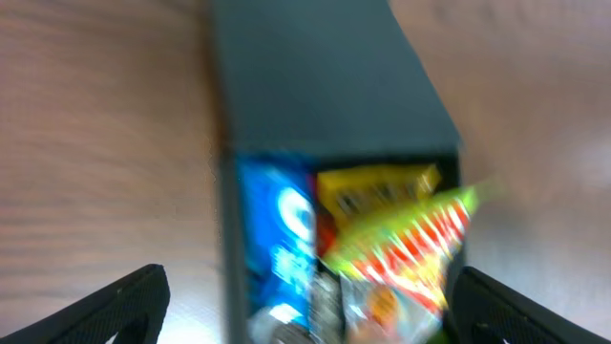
pixel (440, 252) vs pixel (541, 282), which is further away
Tell me briefly.
Comparing pixel (440, 252) with pixel (541, 282), the object at greater depth is pixel (541, 282).
How far apart, point to point, are pixel (171, 237) and pixel (541, 282)? (Unit: m) Tell me briefly.
Measured point to point, pixel (171, 237) and pixel (541, 282) are 0.503 m apart.
Give me the range from the camera to pixel (54, 117). (Unit: m) Tell me briefly.
The depth of pixel (54, 117) is 0.217 m.
